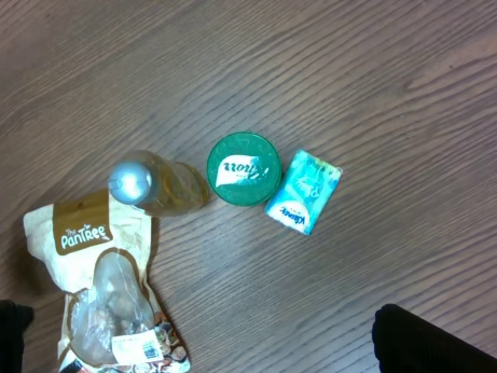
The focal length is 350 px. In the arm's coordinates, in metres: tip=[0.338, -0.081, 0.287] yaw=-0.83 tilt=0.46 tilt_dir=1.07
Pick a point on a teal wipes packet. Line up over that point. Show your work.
Teal wipes packet: pixel (298, 203)
Spot straight below the gripper: (250, 225)
Offset right in the picture ≈ 0.048 m
Offset up in the picture ≈ 0.025 m
Picture right, in the arm's axes = (cos(yaw), sin(yaw)) = (cos(-0.83), sin(-0.83)) = (0.675, -0.738)
Picture up, in the arm's axes = (-sin(yaw), cos(yaw)) = (0.738, 0.675)
Move = offset right · picture right + offset up · picture up = 0.048 · (0.675, -0.738) + 0.025 · (0.738, 0.675) = (0.051, -0.019) m
Target = tip + move = (0.338, -0.081) + (0.051, -0.019) = (0.389, -0.100) m
Length of the move = √(0.051² + (-0.019)²) = 0.054 m
Lined up to begin with (within 0.02 m)? 0.054 ≥ 0.02, so no
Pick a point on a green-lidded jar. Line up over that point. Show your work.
Green-lidded jar: pixel (245, 167)
Spot straight below the gripper: (250, 225)
Offset right in the picture ≈ -0.001 m
Offset up in the picture ≈ 0.057 m
Picture right, in the arm's axes = (cos(yaw), sin(yaw)) = (cos(-0.83), sin(-0.83)) = (0.675, -0.738)
Picture up, in the arm's axes = (-sin(yaw), cos(yaw)) = (0.738, 0.675)
Move = offset right · picture right + offset up · picture up = -0.001 · (0.675, -0.738) + 0.057 · (0.738, 0.675) = (0.041, 0.039) m
Target = tip + move = (0.338, -0.081) + (0.041, 0.039) = (0.379, -0.042) m
Length of the move = √(0.041² + 0.039²) = 0.057 m
Lined up to begin with (within 0.02 m)? 0.057 ≥ 0.02, so no
